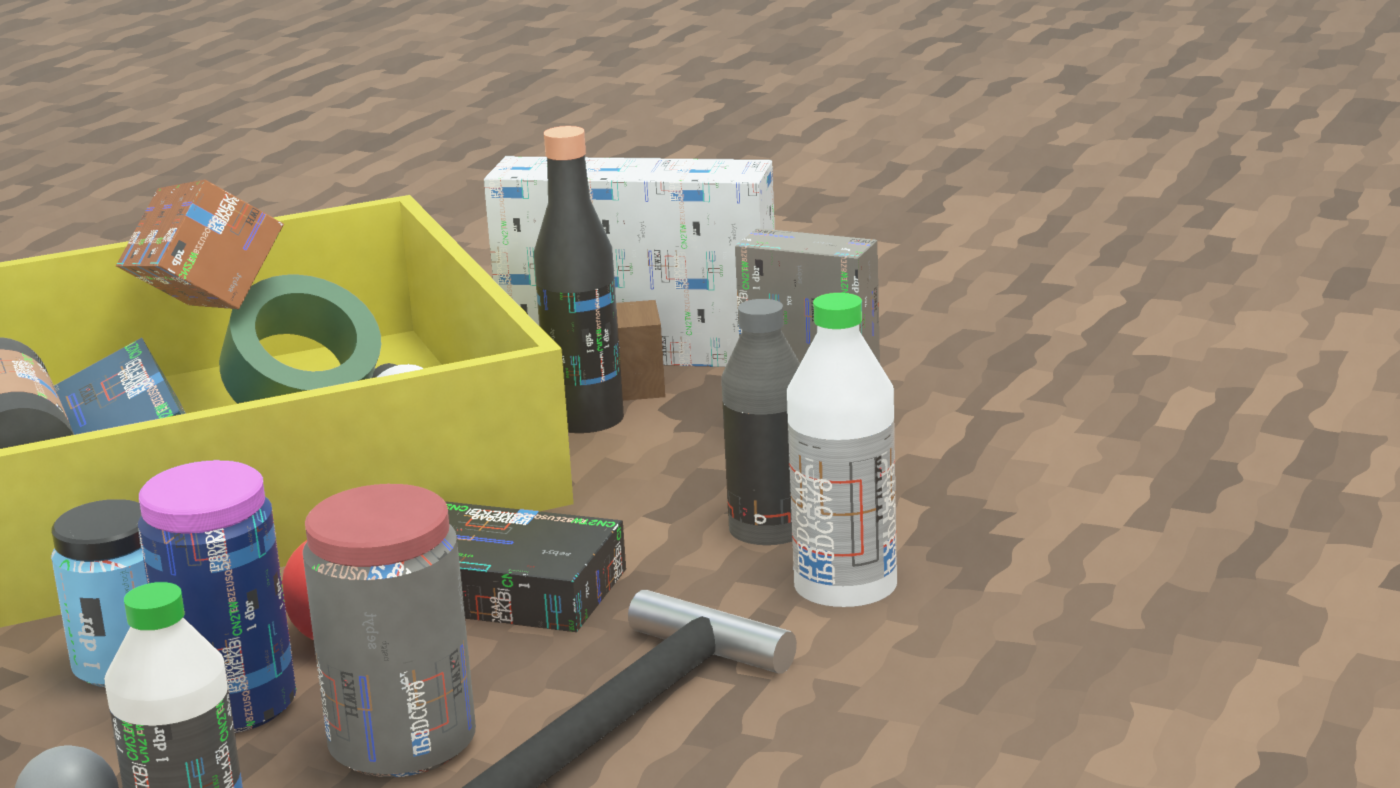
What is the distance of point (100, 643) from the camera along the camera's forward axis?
1.417 meters

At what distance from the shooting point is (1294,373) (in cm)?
180.3

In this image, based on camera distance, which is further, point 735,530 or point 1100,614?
point 735,530

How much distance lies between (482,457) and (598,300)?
0.183 m

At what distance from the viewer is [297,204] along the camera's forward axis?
7.659 feet

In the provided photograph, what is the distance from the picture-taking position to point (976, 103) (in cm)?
255.1

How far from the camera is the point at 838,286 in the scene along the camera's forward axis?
64.67 inches

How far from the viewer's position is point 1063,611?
4.808 feet

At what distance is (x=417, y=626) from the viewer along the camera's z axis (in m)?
1.285

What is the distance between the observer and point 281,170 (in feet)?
8.029

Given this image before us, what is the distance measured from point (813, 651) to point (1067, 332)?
568mm

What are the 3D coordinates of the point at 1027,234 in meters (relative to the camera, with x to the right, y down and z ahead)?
(0.305, -0.148, 2.138)

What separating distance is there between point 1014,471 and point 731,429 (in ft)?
0.774

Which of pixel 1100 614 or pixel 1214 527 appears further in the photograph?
pixel 1214 527

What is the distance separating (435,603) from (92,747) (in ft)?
0.811

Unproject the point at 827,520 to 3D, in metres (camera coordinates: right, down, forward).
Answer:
(0.081, 0.081, 1.464)

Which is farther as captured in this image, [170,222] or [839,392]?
[170,222]
